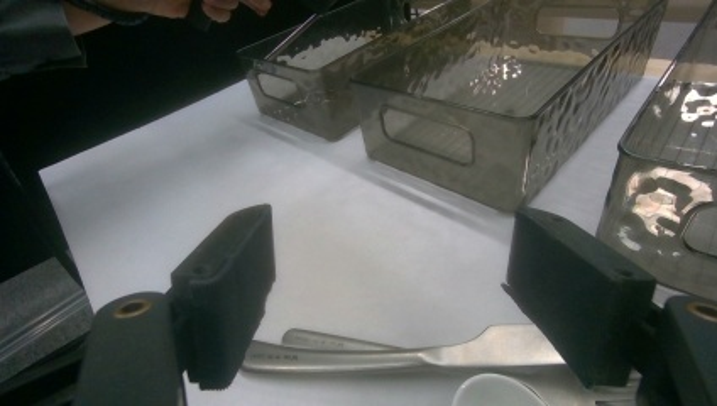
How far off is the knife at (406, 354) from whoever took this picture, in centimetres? It's roughly 18.8 cm from the lens.
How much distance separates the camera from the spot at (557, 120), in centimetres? About 23.7 cm.
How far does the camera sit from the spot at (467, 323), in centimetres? Around 20.3 cm.
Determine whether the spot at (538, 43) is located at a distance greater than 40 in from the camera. Nope.
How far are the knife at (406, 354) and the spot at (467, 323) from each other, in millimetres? The distance is about 40 mm.
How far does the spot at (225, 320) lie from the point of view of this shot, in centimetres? The depth is 6.8 cm.
